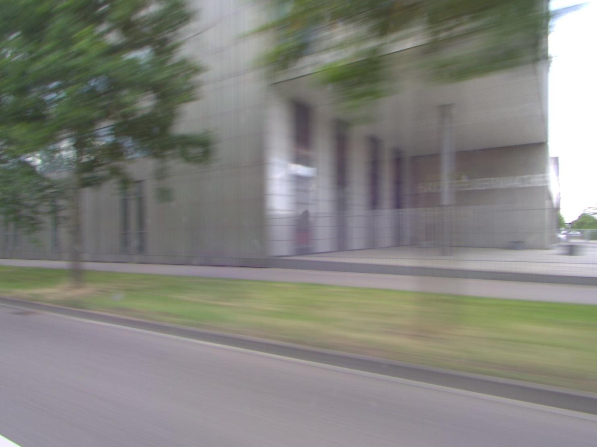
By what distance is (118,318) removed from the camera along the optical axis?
7353mm

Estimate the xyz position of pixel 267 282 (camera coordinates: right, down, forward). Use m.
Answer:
(-0.89, 1.65, 11.37)

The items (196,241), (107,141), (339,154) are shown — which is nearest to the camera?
(107,141)

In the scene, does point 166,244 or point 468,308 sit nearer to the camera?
point 468,308

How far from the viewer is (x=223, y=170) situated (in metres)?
17.5

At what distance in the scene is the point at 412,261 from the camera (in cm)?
1510

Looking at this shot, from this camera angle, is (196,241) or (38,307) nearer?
(38,307)

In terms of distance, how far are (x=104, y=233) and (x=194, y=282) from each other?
1297 cm

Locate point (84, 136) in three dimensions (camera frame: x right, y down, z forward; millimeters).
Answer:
(-6872, -2679, 13159)

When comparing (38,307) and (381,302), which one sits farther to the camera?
(38,307)

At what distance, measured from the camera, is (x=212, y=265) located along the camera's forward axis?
17721 mm

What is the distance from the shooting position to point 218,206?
17.7 meters

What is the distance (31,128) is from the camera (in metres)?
9.95

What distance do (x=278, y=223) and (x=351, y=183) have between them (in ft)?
23.5

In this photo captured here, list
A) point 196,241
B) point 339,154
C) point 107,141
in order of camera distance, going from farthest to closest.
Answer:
point 339,154
point 196,241
point 107,141

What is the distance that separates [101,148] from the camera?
1332 cm

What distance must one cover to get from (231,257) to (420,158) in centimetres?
1943

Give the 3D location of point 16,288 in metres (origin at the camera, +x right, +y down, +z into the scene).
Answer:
(-7.62, 1.71, 10.98)

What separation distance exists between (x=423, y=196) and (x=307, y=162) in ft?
49.1

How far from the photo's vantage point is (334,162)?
67.2ft

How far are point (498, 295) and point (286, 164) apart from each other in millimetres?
10418

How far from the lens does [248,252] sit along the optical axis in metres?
16.6

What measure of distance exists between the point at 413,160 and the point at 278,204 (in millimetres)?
17964
